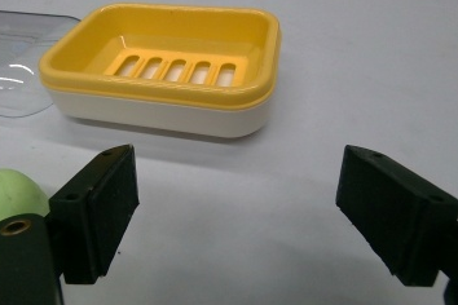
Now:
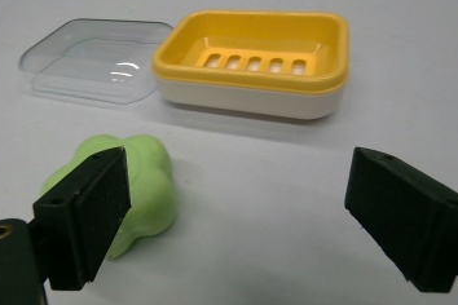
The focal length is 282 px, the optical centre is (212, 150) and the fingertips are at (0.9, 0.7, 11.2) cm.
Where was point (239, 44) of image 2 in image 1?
[162, 44]
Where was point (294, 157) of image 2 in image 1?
[214, 185]
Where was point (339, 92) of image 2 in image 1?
[265, 105]
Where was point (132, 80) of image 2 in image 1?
[26, 88]
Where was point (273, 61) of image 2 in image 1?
[199, 65]
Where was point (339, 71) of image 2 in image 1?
[264, 81]
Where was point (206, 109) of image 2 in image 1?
[116, 124]
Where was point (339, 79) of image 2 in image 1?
[265, 90]
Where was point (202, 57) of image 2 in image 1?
[117, 59]
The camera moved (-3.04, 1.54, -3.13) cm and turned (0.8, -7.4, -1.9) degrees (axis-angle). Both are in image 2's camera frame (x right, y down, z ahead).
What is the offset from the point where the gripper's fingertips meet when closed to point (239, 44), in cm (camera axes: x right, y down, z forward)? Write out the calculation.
Same point in image 1: (162, 44)
Lens distortion: small
With the camera's turn undone = (162, 44) rotated by (-0.8, 7.4, 1.9) degrees = (202, 49)
Shift in x = 202 - 239 = -37 px
Pixels from centre = 202 - 212 = -10 px
Depth = (focal length × move right - pixels from centre × move ahead) / shift = (282 × (-3.04) - (-10) × (-3.13)) / (-37) = (-857.28 - 31.3) / (-37) = -888.58 / (-37) = 24.0 cm
Right of the camera = (x - centre x) × depth / focal length = (239 - 212) × 24.0 / 282 = 2.3 cm
Down from the camera = (y - centre y) × depth / focal length = (44 - 150) × 24.0 / 282 = -9.0 cm
From the fingertips = (right, down, depth) - fingertips = (2.3, -9.0, 24.0) - (0.9, 0.7, 11.2) = (1.4, -9.7, 12.8) cm
Between the fingers? no
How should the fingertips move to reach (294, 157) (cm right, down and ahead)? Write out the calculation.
Same point in image 1: (214, 185)
Lens distortion: small
With the camera's turn undone = (214, 185) rotated by (-0.8, 7.4, 1.9) degrees = (249, 190)
Shift in x = 249 - 294 = -45 px
Pixels from centre = 249 - 212 = 37 px
Depth = (focal length × move right - pixels from centre × move ahead) / shift = (282 × (-3.04) - 37 × (-3.13)) / (-45) = (-857.28 - (-115.81)) / (-45) = -741.47 / (-45) = 16.5 cm
Right of the camera = (x - centre x) × depth / focal length = (294 - 212) × 16.5 / 282 = 4.8 cm
Down from the camera = (y - centre y) × depth / focal length = (157 - 150) × 16.5 / 282 = 0.4 cm
From the fingertips = (right, down, depth) - fingertips = (4.8, 0.4, 16.5) - (0.9, 0.7, 11.2) = (3.9, -0.3, 5.3) cm
Between the fingers? no
